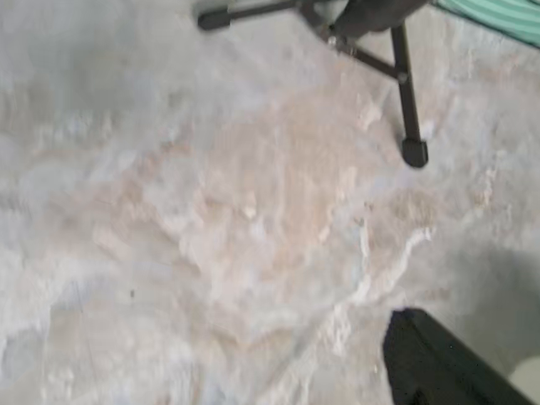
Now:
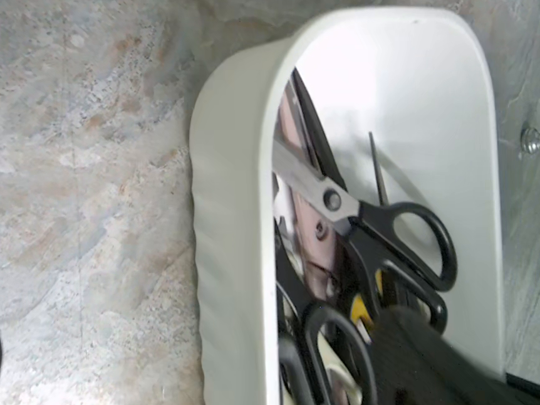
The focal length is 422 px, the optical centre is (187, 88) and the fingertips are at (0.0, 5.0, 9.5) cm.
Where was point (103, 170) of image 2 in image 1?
out of view
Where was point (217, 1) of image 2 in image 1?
[237, 329]
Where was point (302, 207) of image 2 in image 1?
out of view
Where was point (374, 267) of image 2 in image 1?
out of view
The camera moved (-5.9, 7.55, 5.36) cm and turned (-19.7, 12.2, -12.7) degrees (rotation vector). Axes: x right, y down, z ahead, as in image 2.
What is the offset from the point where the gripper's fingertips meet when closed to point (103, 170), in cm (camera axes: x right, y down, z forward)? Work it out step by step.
In image 1: out of view, so can't triangulate
Depth ≈ 16.9 cm
Right of the camera ≈ -3.4 cm
Down from the camera ≈ 3.0 cm
Offset = (right, down, depth) - fingertips = (-3.4, 3.0, 16.9) - (0.0, 5.0, 9.5) = (-3.4, -2.0, 7.4) cm
Would the fingertips close on that exact spot? no
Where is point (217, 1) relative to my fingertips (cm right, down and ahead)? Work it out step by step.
In image 1: (237, 329)
Lens distortion: small, but non-square pixels can throw off triangulation
Depth ≈ 20.2 cm
Right of the camera ≈ 1.5 cm
Down from the camera ≈ -3.9 cm
Offset = (right, down, depth) - fingertips = (1.5, -3.9, 20.2) - (0.0, 5.0, 9.5) = (1.5, -8.9, 10.7) cm
Would the fingertips close on that exact spot? no
